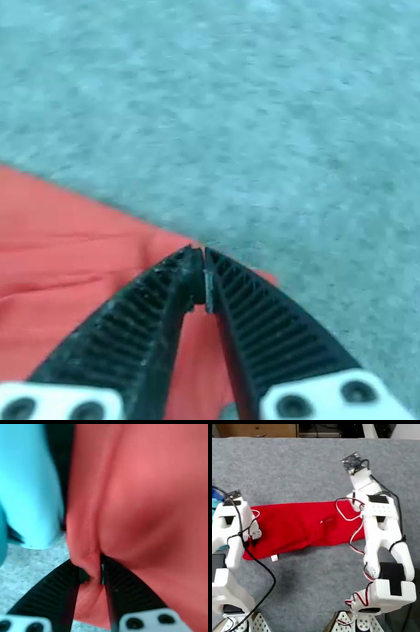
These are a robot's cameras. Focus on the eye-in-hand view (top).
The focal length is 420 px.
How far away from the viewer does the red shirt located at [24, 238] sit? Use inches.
6.8in
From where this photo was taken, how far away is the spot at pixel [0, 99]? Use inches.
6.9in
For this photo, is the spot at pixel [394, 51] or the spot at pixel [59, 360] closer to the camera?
the spot at pixel [59, 360]
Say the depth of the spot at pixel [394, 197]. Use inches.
8.5in
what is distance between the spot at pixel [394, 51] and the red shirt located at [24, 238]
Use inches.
8.2in
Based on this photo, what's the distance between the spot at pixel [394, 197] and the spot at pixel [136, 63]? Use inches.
5.7in
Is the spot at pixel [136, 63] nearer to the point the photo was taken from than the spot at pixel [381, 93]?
yep
